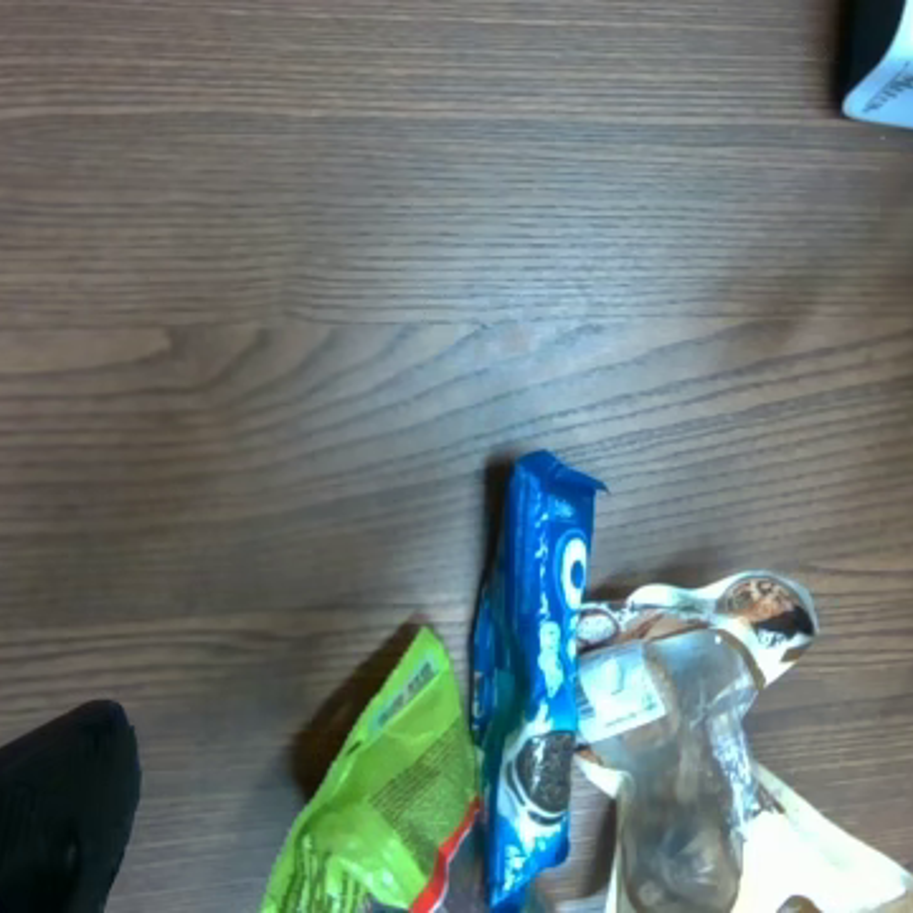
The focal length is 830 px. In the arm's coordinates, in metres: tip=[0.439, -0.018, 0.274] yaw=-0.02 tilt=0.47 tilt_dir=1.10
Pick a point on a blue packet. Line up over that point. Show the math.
Blue packet: at (523, 645)
Going straight down, the gripper lands at: (419, 510)
Gap right in the image ≈ 0.040 m
Gap up in the image ≈ -0.050 m
Image right, in the arm's axes = (cos(yaw), sin(yaw)) = (cos(-0.02), sin(-0.02)) = (1.000, -0.020)
Image up, in the arm's axes = (-sin(yaw), cos(yaw)) = (0.020, 1.000)
Move = gap right * image right + gap up * image up = 0.040 * (1.000, -0.020) + (-0.050) * (0.020, 1.000) = (0.039, -0.051) m
Goal = tip + move = (0.439, -0.018) + (0.039, -0.051) = (0.478, -0.069) m
Length of the move = sqrt(0.039^2 + (-0.051)^2) = 0.064 m
Lined up before the move (within 0.02 m)? 0.064 >= 0.02, so no
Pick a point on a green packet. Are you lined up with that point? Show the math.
Green packet: at (379, 853)
Going straight down, the gripper lands at: (419, 510)
Gap right in the image ≈ -0.018 m
Gap up in the image ≈ -0.119 m
Image right, in the arm's axes = (cos(yaw), sin(yaw)) = (cos(-0.02), sin(-0.02)) = (1.000, -0.020)
Image up, in the arm's axes = (-sin(yaw), cos(yaw)) = (0.020, 1.000)
Move = gap right * image right + gap up * image up = -0.018 * (1.000, -0.020) + (-0.119) * (0.020, 1.000) = (-0.020, -0.119) m
Goal = tip + move = (0.439, -0.018) + (-0.020, -0.119) = (0.419, -0.137) m
Length of the move = sqrt((-0.020)^2 + (-0.119)^2) = 0.121 m
Lined up (within 0.02 m)? 0.121 >= 0.02, so no
